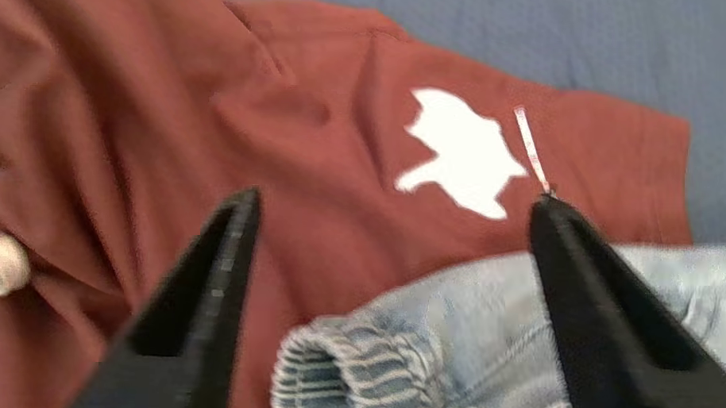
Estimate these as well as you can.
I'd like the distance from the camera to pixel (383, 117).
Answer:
About 26.6 centimetres
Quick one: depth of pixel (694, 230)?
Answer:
About 29.3 centimetres
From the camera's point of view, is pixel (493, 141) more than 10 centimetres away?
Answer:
Yes
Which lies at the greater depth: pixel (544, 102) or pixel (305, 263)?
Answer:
Pixel (544, 102)
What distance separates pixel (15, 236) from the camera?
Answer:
About 19.0 centimetres
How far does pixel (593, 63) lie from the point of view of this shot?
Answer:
About 33.3 centimetres
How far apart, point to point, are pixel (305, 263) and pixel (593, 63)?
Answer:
About 23.2 centimetres
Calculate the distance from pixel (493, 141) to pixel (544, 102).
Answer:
About 4.8 centimetres
